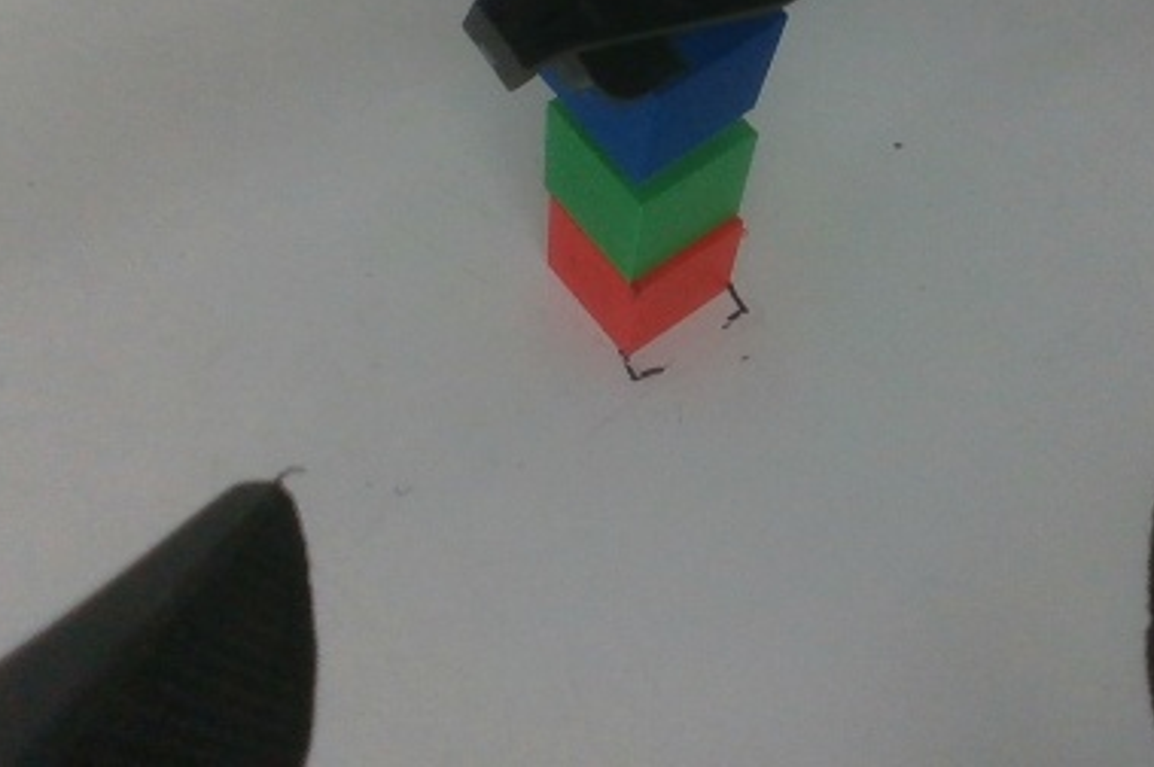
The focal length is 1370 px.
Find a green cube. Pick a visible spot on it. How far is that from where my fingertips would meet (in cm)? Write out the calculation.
Where the fingertips would meet: pixel (740, 557), depth ~ 11.9 cm
Green cube: pixel (643, 220), depth ~ 43.3 cm
Forward = object depth - fingertip depth = 43.3 - 11.9 = 31.4 cm
Right of the fingertips ~ -2.0 cm
Down from the fingertips ~ -3.0 cm
Total distance = sqrt(forward**2 + right**2 + down**2) = sqrt(31.4**2 + (-2.0)**2 + (-3.0)**2) = 31.6 cm
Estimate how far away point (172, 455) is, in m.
0.476
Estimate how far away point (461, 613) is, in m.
0.456
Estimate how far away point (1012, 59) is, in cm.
60.1
